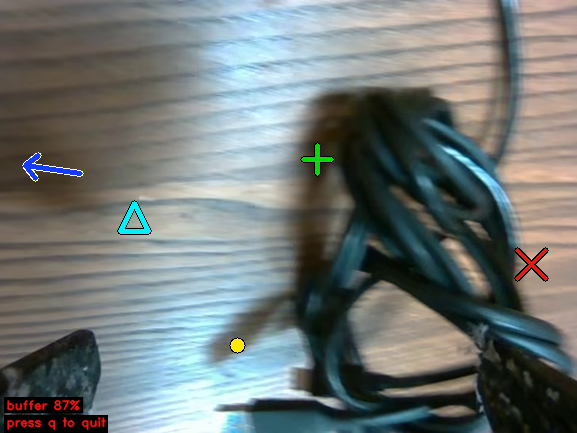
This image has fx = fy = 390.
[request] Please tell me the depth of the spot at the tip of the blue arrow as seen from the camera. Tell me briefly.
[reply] Approximately 11.6 cm.
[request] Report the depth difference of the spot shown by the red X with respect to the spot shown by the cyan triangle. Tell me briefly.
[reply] 6.1 cm, approximately.
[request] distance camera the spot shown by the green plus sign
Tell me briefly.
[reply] The camera is 14.2 cm from the spot shown by the green plus sign.
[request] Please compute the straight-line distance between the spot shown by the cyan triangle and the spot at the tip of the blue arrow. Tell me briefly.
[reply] Around 3.4 cm.
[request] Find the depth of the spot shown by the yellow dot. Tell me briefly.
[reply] The camera is 15.8 cm from the spot shown by the yellow dot.
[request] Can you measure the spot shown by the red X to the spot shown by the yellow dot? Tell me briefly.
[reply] 14.9 cm
